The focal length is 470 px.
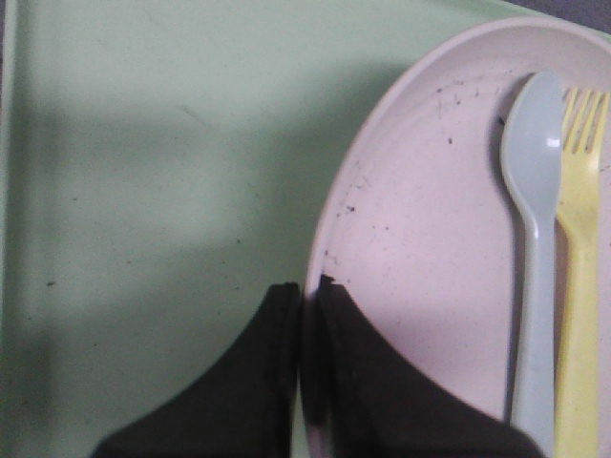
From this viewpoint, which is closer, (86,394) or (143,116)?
(86,394)

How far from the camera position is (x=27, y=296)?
0.145 meters

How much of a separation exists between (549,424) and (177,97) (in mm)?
192

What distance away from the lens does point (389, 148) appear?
6.21 inches

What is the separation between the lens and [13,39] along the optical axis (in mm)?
151

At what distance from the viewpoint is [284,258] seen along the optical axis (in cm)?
18.7

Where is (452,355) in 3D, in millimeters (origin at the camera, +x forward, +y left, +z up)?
(169, -53, -53)

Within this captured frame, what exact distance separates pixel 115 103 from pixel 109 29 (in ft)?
0.098

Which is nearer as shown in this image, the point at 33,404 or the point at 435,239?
the point at 33,404

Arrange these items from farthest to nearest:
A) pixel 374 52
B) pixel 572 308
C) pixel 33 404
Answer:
pixel 374 52, pixel 572 308, pixel 33 404

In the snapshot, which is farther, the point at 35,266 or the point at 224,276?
the point at 224,276

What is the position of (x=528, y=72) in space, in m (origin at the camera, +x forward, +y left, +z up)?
(0.183, -0.086, 0.052)

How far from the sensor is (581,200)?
0.201 m

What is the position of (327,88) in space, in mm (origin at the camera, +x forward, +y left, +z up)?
(215, -10, 55)

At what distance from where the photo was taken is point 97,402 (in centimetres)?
14.8

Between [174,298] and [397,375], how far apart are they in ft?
0.354

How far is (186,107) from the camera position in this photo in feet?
0.603

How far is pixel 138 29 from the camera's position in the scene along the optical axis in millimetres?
183

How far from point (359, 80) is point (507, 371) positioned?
0.141 meters

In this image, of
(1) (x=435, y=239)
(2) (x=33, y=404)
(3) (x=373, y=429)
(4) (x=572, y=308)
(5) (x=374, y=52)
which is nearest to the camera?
(3) (x=373, y=429)

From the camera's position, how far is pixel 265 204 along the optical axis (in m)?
0.188

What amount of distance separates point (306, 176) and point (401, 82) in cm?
6.8

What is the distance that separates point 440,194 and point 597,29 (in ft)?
0.889
